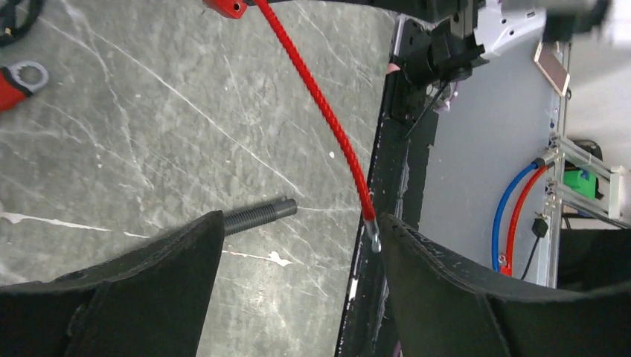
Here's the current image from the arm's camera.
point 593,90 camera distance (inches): 53.6
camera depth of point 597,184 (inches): 34.5
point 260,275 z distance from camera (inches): 17.3
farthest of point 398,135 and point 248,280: point 398,135
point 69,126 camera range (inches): 13.9
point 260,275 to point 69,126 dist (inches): 11.3
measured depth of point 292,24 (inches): 19.2
